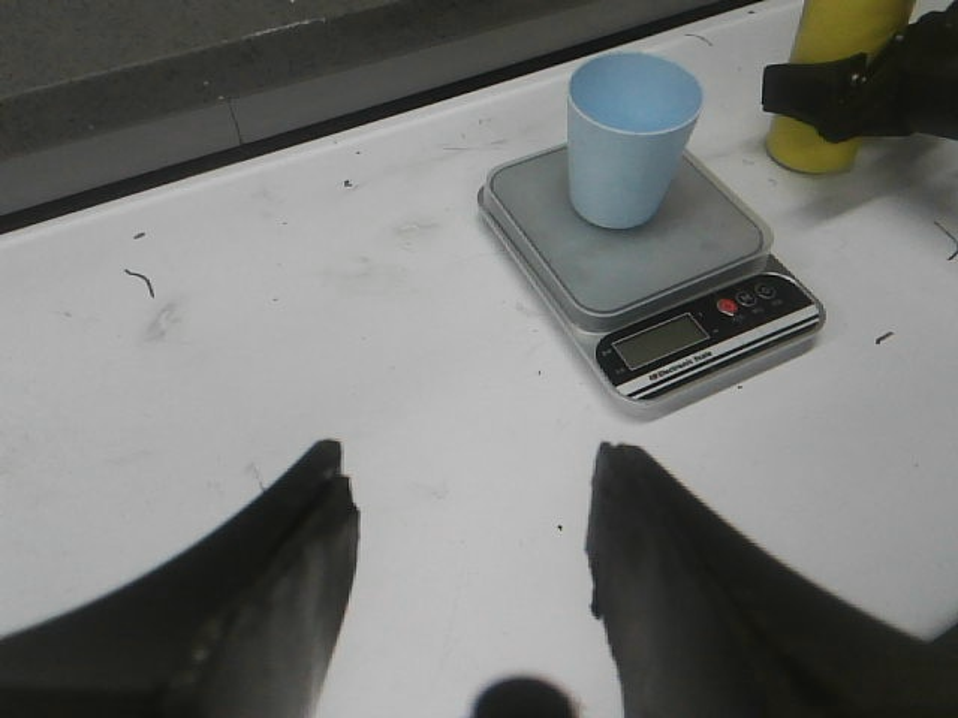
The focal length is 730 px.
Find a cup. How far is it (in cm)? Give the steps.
Location: (633, 100)
Edges: (634, 53), (634, 226)
Span in the image = 226 - 53 = 173 px
Physical span: about 10.0 cm
Distance = focal length * physical span / span in the image = 730 * 10.0 / 173 = 42.2 cm
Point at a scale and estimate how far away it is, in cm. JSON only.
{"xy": [680, 305], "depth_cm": 43.9}
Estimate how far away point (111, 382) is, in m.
0.431
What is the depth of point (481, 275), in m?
0.484
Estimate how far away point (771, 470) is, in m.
0.396
